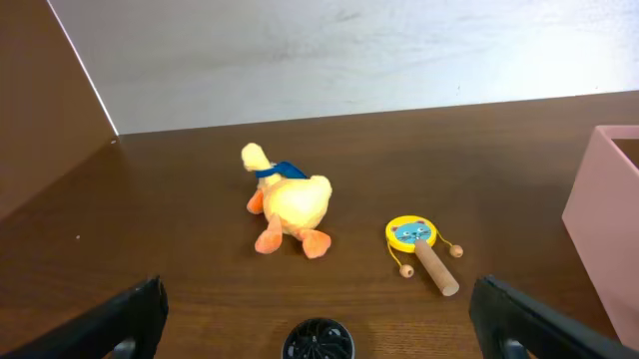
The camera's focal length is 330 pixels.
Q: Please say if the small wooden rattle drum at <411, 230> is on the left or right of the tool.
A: right
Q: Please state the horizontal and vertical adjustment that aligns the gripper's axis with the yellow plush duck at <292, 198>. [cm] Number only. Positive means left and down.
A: (3.0, 9.3)
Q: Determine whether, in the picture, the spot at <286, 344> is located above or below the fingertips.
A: Below
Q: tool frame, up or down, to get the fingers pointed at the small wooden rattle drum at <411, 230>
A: down
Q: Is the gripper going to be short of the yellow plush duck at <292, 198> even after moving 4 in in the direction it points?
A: Yes
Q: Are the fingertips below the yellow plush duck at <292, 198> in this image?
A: Yes
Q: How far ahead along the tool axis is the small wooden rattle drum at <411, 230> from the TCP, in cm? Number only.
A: 20.2
